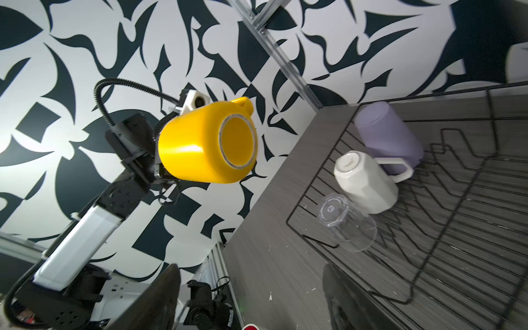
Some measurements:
If a visual-servo error is the lilac tumbler's pixel position minus the yellow mug's, does the x part of that error point left or right?
right

If this photo were mirrored left-to-right, would the lilac tumbler appear on the right or left of the yellow mug?
left

